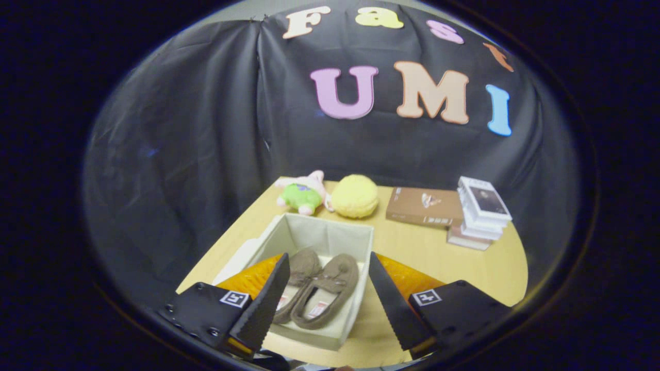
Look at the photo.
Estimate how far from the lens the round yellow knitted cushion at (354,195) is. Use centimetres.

54.0 centimetres

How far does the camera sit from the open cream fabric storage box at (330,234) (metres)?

0.359 metres

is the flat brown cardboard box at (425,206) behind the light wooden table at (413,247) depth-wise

yes

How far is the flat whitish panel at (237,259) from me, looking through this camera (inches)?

16.6 inches

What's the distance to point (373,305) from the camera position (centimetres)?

30.7 centimetres

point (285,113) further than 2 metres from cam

no

